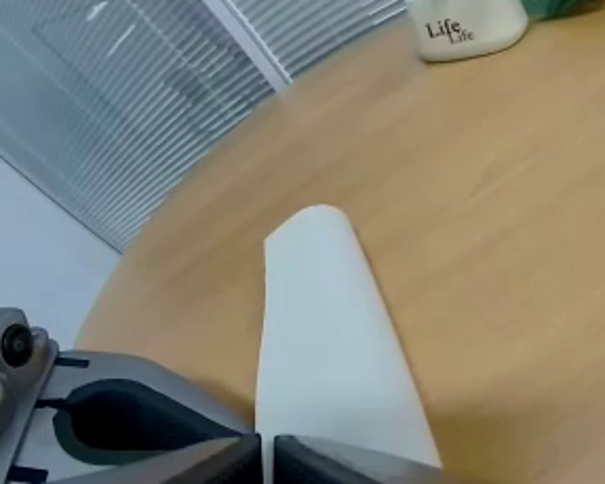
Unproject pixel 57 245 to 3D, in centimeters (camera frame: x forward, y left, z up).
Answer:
(117.9, 108.0, 0.8)

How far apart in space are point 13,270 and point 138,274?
1.117m

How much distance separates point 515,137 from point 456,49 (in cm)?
18.2

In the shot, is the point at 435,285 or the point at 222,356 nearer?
the point at 435,285

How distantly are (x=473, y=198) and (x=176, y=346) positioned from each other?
255 mm

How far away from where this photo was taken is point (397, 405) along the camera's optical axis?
0.411ft

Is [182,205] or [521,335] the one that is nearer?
[521,335]

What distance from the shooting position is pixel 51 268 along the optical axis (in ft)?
3.732

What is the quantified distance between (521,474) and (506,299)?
0.075 meters

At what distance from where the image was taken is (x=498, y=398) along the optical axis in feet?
0.357

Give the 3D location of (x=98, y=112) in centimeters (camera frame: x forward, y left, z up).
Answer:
(89.5, 65.7, 44.4)

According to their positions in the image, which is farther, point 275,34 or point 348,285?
point 275,34

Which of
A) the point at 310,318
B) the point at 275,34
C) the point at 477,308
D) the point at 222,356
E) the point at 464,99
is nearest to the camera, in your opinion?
the point at 477,308

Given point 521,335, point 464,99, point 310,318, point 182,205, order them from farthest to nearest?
1. point 182,205
2. point 464,99
3. point 310,318
4. point 521,335

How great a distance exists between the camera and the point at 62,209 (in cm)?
121.9

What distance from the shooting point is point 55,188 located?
3.741 feet

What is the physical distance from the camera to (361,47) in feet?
1.937

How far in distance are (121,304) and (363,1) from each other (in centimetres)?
76.5

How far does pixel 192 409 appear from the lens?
0.133 m

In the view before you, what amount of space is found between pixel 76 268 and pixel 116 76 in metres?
0.876

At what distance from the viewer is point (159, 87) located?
0.830 meters

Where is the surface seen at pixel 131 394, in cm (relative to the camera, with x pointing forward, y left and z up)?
(13.0, 8.2, -7.4)

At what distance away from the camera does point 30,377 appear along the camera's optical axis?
11.1cm
